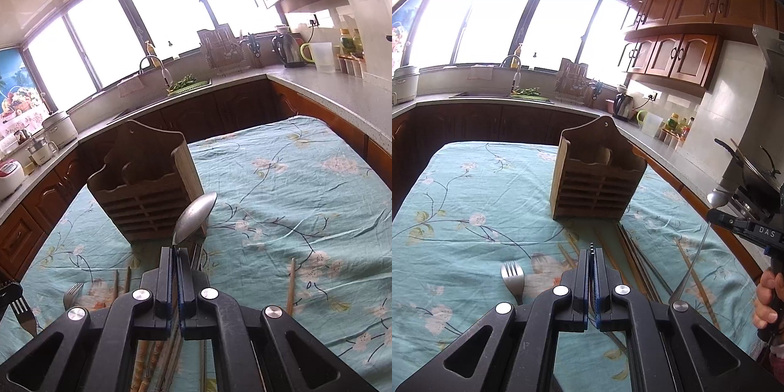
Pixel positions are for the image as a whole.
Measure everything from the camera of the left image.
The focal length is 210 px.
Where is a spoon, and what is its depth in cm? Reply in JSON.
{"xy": [196, 215], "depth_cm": 11.4}
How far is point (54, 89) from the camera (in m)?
1.94
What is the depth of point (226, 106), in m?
1.17
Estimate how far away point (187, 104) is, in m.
1.21
